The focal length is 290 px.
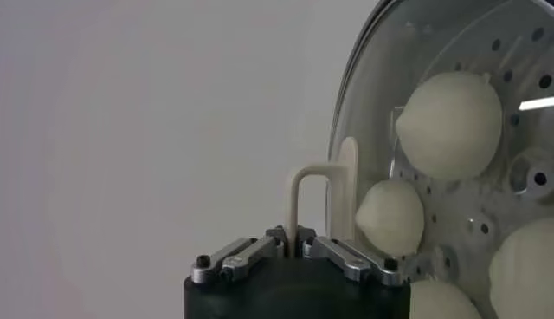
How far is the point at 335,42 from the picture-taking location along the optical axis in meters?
0.481

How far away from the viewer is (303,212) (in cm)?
51.4

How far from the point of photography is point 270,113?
1.584 feet

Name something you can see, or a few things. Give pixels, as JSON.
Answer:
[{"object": "steamed baozi", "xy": [451, 124]}, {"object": "cream bar handle", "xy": [293, 201]}, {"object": "glass cover", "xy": [451, 51]}]

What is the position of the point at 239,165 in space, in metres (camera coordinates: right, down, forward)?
(-0.066, 0.007, 0.488)

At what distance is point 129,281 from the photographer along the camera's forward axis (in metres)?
0.497

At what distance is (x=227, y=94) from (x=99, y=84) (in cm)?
20.6

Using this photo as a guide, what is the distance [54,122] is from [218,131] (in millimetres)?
266

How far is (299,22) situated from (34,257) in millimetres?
601

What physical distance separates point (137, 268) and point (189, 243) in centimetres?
10.2

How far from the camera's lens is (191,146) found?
0.479m

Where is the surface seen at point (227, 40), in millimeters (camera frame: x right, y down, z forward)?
(-83, -197, 464)

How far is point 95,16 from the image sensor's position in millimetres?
445

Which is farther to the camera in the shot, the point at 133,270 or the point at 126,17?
the point at 133,270

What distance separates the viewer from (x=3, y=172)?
1.517 feet

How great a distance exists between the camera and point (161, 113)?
469mm
